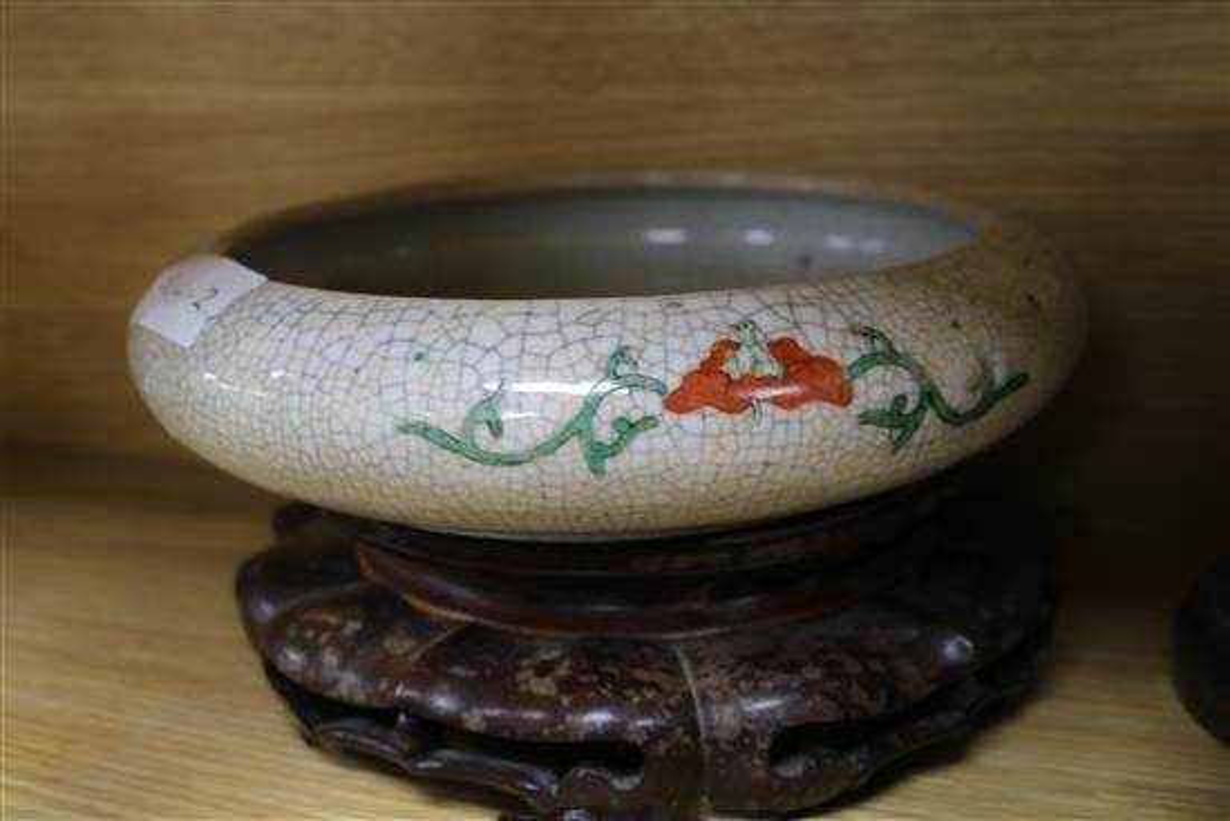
Query: How much distance separates the camera from the crackle glaze bowl at (x=607, y=352) (inches)?
Result: 20 in
Query: What's the range from the camera to the spot at (x=732, y=558) (inches)?
Result: 22 in
Query: Tell me which of the spot at (x=218, y=403) and the spot at (x=926, y=88) sits nearer to the lens.
Result: the spot at (x=218, y=403)
Query: Depth estimate for the spot at (x=1119, y=34), please. In inches, please.
Result: 28 in
Query: Estimate how far the spot at (x=218, y=403) lies from the crackle glaze bowl at (x=607, y=352) in the physical scene. In inches, please.
Result: 4 in
